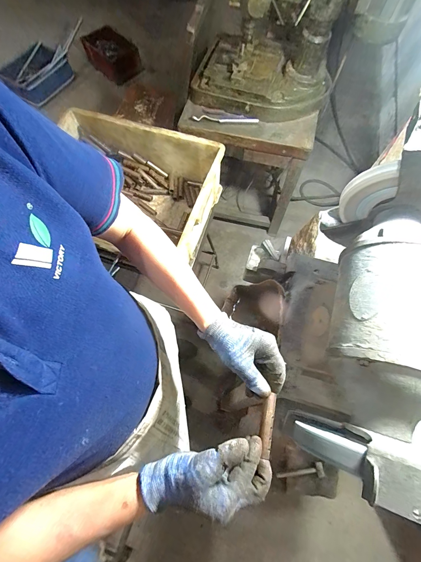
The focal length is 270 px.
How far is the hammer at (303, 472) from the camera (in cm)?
59.9
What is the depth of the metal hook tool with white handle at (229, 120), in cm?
98.3
